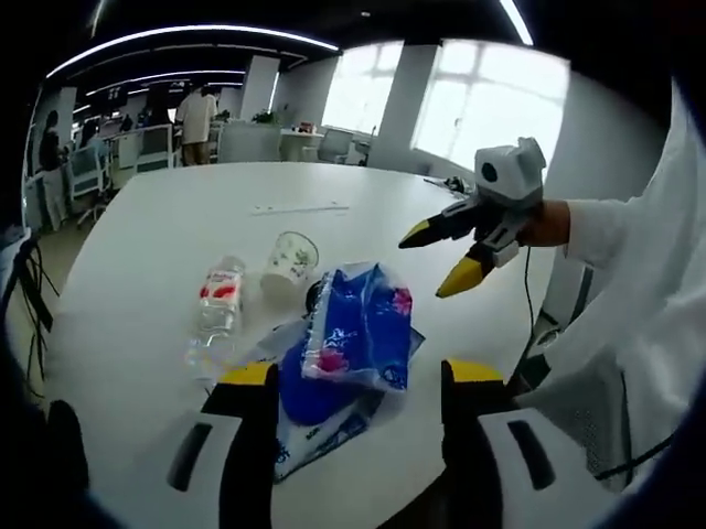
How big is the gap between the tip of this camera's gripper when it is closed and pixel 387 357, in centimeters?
11.6

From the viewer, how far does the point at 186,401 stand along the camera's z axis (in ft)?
0.479

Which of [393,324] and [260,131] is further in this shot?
[260,131]

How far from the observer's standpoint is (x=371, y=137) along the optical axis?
125.61 inches

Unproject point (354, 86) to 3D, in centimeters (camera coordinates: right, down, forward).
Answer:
(-10.3, -314.8, 329.0)

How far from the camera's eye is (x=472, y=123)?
208.0cm

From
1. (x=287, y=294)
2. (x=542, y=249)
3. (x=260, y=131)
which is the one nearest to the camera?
(x=287, y=294)

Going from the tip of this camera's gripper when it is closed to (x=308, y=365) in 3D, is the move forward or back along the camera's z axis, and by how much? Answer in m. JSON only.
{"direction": "forward", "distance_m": 0.073}

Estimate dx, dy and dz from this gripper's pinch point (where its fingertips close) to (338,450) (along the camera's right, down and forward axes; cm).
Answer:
(-1.8, 11.9, 3.4)

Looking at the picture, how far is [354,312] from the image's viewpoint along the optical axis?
0.236 metres

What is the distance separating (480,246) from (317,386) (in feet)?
0.665

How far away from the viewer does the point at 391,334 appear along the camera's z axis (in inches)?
9.57

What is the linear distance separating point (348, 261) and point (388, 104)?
3338 mm

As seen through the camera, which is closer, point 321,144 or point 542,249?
point 542,249

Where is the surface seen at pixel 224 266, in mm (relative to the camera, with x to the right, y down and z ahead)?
(-167, 5, 251)

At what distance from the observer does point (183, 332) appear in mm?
208

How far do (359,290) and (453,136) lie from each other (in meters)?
2.786

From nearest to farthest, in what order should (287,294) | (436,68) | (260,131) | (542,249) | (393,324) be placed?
(393,324)
(287,294)
(542,249)
(260,131)
(436,68)

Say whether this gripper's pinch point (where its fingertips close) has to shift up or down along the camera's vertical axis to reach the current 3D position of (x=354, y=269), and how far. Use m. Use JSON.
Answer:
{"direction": "up", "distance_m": 0.042}

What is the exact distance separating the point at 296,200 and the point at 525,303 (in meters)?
0.668

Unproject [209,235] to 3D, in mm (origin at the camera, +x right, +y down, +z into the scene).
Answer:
(-294, -53, 381)

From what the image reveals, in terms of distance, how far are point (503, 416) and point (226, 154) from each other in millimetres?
1755

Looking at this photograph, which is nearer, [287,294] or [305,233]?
[287,294]

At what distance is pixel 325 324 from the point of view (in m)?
0.232

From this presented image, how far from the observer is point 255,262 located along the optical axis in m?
0.353

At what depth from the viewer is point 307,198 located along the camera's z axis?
0.650m

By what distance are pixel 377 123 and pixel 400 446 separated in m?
3.782
